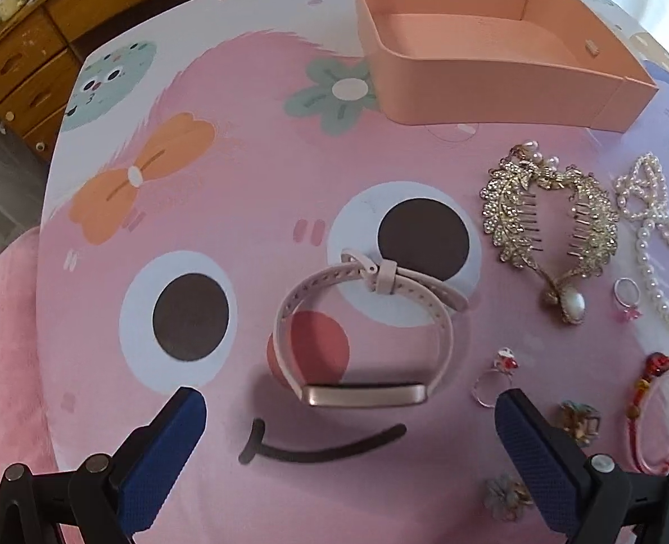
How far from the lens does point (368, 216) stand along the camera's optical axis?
156 mm

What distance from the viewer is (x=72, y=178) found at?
0.632 ft

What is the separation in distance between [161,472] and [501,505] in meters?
0.130

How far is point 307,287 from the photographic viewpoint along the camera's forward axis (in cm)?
14.6

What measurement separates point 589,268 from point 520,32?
20.6 centimetres

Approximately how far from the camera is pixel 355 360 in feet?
0.446

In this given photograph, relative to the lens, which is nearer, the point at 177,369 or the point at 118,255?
the point at 177,369

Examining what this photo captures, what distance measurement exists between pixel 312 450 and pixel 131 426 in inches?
3.58

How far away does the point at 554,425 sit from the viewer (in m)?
0.116

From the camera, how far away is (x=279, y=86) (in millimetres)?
192

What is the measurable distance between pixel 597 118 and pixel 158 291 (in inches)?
10.74

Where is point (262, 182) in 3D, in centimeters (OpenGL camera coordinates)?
(-3.6, 4.5, -16.8)

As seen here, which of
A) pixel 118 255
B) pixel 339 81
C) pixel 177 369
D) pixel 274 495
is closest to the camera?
pixel 274 495

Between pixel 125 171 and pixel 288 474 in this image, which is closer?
pixel 288 474

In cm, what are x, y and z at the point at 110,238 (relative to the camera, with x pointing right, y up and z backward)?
(-13.0, 2.1, -17.0)

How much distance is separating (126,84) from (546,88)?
11.99 inches

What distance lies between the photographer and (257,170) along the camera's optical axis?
0.561 feet

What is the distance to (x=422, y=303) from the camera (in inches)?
5.51

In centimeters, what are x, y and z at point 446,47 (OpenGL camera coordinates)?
(7.4, 15.5, -19.1)

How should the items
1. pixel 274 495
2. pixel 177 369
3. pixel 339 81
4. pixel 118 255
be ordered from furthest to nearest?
pixel 339 81 > pixel 118 255 > pixel 177 369 > pixel 274 495

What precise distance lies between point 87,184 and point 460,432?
0.261 m

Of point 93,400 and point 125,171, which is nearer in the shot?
point 93,400

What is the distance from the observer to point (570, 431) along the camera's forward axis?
106 mm
